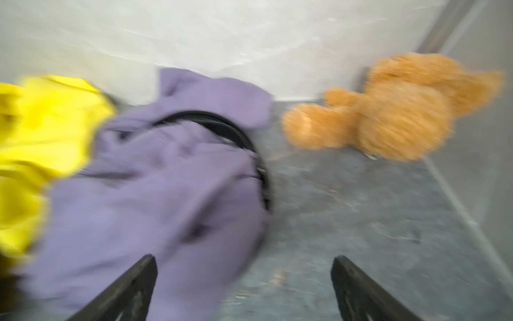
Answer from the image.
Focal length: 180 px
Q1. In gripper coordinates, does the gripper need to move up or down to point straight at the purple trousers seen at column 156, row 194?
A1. down

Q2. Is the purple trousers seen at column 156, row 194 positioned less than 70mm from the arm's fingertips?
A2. no

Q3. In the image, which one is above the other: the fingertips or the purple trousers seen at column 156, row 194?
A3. the purple trousers seen at column 156, row 194

